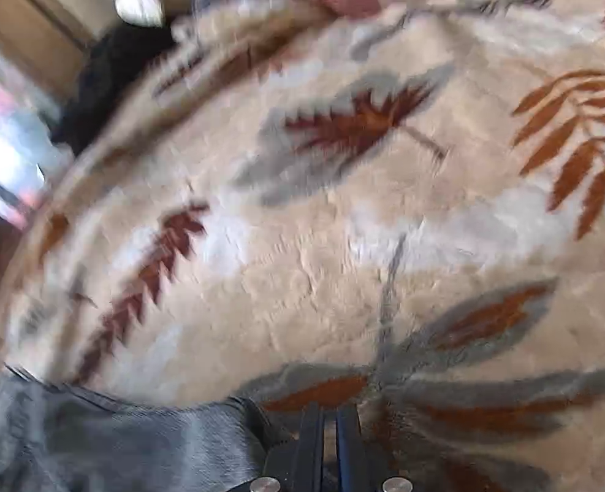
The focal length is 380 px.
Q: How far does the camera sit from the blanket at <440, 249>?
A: Roughly 6.3 inches
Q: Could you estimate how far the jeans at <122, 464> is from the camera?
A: Roughly 5.3 inches
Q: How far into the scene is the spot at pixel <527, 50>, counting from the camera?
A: Roughly 8.4 inches
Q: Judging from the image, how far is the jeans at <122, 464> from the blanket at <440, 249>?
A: Roughly 6.9 inches
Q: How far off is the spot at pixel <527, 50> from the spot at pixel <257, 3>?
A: Roughly 14.8 inches
